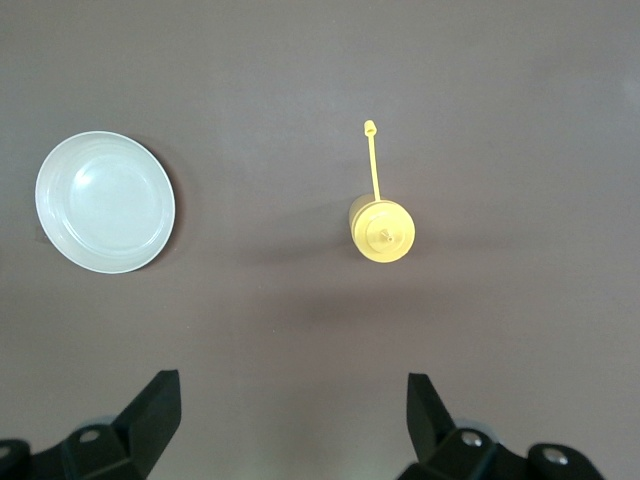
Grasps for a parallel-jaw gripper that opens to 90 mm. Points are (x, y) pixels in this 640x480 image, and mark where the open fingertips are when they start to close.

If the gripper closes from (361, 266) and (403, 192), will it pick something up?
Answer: Yes

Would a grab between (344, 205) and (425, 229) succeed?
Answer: Yes

